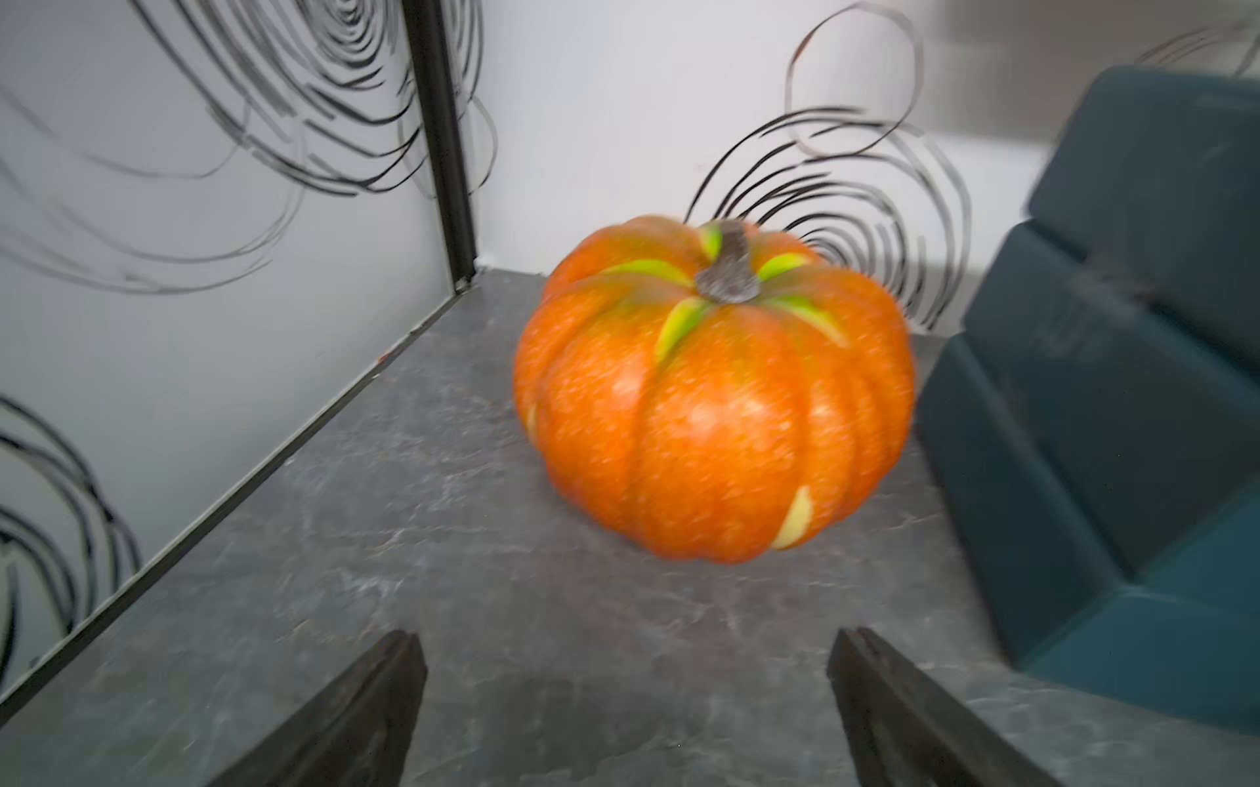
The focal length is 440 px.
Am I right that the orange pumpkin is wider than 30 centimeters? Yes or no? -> No
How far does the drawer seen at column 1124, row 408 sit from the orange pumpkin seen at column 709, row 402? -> Around 17.2 centimeters.
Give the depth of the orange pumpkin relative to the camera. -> Looks like 18.1 centimeters.
